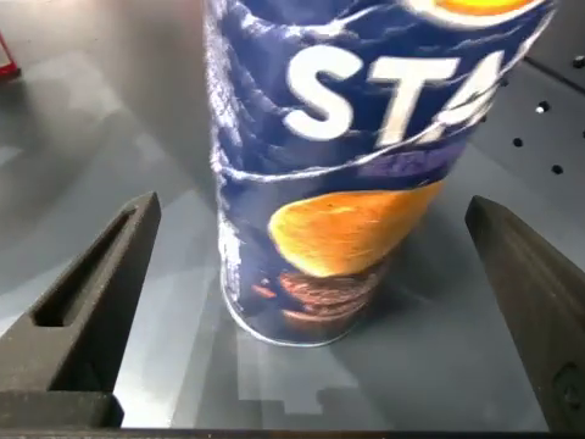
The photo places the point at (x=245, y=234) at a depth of 11 cm.
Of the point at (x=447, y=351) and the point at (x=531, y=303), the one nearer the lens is the point at (x=531, y=303).
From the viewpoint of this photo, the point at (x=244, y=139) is 8 cm away.
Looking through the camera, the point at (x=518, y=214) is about 21 cm away.
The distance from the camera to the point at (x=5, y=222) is 19 cm.
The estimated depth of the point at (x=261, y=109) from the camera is 8 cm.
